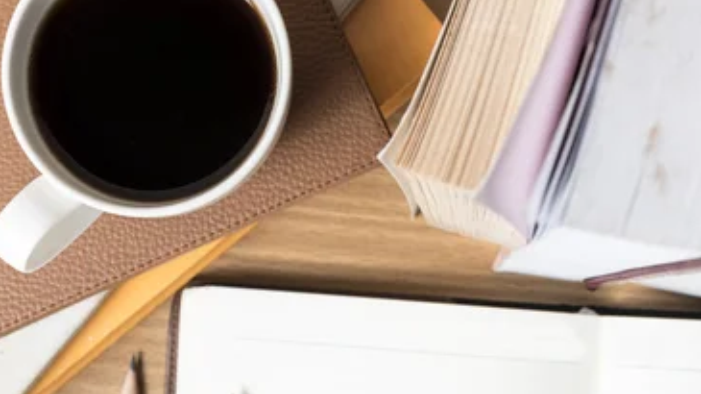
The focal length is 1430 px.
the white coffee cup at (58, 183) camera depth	39.2cm
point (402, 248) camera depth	49.0cm
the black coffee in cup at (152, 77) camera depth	42.8cm
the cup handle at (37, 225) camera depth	38.7cm
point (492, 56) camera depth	38.9cm
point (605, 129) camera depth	35.2cm
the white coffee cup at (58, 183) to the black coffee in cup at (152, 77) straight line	5.3cm
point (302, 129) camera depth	44.2cm
